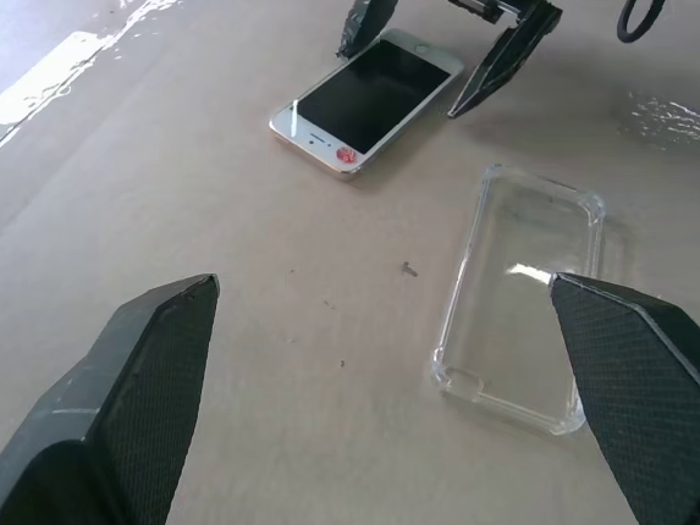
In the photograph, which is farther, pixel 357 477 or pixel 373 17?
pixel 373 17

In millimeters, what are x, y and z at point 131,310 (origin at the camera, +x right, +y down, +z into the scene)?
(-34, 8, 75)

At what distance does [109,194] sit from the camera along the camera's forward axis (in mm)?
223

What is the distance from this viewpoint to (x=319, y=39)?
293mm

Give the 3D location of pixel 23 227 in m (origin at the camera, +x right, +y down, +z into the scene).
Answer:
(-0.145, -0.016, 0.210)

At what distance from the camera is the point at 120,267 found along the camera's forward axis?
0.20m

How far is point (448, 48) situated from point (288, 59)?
0.332ft

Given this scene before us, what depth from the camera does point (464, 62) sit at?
29.7 centimetres

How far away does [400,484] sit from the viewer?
0.17 metres

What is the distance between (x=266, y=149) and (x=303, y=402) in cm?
13.1

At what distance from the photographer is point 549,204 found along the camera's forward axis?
9.46 inches

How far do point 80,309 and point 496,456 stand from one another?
170 millimetres

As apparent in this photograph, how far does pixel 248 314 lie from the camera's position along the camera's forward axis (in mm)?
200

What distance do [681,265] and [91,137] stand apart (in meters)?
0.29

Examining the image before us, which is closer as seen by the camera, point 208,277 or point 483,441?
point 208,277

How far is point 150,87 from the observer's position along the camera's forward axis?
263mm

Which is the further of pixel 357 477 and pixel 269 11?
pixel 269 11

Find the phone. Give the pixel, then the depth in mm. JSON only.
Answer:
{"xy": [371, 95], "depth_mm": 266}
